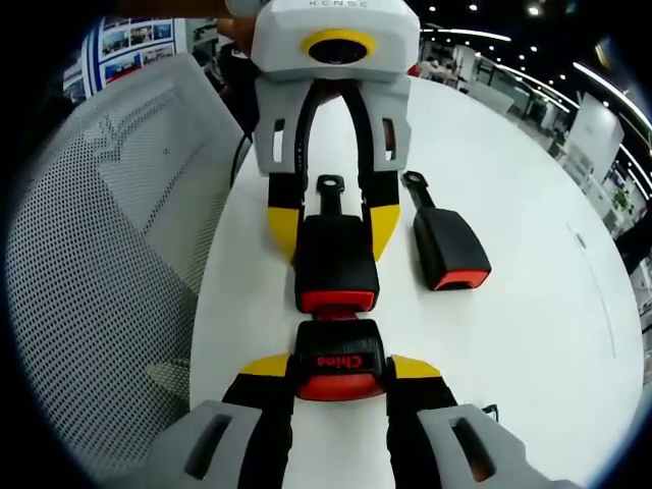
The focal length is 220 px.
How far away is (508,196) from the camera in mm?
259

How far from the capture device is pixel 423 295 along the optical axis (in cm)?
16.0

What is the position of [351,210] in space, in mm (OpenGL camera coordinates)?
(19, 40, -210)

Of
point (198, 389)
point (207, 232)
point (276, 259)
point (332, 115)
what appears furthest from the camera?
point (332, 115)

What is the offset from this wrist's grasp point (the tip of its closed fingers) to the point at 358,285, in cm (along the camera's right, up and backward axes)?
(1.2, 4.1, -0.5)

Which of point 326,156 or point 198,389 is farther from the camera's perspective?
point 326,156

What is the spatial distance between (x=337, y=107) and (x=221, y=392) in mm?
526

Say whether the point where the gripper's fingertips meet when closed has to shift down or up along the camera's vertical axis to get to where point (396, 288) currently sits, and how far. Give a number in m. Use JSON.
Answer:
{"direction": "up", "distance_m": 0.032}

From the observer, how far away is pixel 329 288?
12.8cm

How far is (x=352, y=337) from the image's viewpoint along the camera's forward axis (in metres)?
0.113

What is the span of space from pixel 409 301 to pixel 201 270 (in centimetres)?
18.9

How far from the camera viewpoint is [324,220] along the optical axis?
165mm

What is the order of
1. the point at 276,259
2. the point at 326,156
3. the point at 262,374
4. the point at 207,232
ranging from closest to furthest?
the point at 262,374, the point at 276,259, the point at 207,232, the point at 326,156

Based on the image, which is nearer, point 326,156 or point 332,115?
point 326,156

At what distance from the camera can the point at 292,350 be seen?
0.436 ft

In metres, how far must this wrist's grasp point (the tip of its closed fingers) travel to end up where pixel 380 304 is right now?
0.049

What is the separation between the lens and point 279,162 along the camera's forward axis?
0.128m

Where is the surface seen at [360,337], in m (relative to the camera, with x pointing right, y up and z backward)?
(0.016, -0.048, -0.113)

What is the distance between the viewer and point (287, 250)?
6.30 inches

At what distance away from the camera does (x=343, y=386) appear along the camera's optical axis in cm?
9.6

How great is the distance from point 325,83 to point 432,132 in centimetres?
35.2

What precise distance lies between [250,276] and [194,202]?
0.364 feet

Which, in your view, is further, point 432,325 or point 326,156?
point 326,156

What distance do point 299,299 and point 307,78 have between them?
0.137 meters

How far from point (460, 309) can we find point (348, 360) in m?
0.110

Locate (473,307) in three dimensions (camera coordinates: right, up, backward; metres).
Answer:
(0.121, -0.048, -0.153)

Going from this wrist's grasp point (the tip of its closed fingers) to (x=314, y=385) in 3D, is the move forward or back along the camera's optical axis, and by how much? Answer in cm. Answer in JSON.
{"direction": "back", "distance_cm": 3.0}
